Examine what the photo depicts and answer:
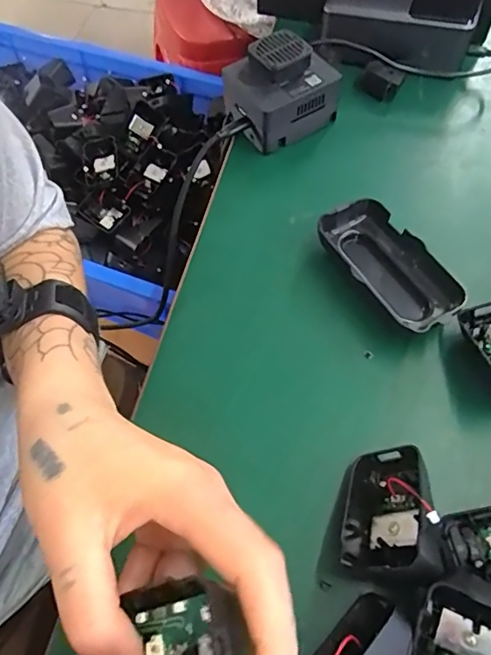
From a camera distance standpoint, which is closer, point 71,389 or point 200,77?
point 71,389

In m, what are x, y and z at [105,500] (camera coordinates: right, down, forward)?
(-0.052, 0.064, 0.184)

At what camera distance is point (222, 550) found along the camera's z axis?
0.541ft

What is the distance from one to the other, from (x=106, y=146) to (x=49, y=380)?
19.27 inches

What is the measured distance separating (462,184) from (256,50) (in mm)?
200

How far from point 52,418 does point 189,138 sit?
0.568m

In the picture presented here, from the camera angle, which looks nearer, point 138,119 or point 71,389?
point 71,389

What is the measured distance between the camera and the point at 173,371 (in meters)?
0.377

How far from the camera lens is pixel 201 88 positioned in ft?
2.536

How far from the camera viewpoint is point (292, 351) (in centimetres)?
36.3

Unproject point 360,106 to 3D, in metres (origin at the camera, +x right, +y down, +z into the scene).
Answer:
(0.103, -0.200, 0.460)

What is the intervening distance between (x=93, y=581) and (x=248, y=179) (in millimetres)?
341

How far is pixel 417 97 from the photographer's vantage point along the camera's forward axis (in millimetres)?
473

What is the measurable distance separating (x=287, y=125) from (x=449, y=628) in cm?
36.5

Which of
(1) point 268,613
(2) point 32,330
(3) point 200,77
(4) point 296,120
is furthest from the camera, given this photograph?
(3) point 200,77

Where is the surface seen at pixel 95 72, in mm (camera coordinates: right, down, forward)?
(-251, -424, 821)

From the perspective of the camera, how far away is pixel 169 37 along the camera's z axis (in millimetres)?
1000

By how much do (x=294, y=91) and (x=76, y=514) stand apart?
35.9 cm

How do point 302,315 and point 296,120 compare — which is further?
point 296,120

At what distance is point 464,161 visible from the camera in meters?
0.423

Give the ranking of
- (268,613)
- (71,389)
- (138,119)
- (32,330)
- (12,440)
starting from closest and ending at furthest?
1. (268,613)
2. (71,389)
3. (32,330)
4. (12,440)
5. (138,119)

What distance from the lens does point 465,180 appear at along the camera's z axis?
0.415 metres

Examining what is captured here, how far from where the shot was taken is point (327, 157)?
43.6cm
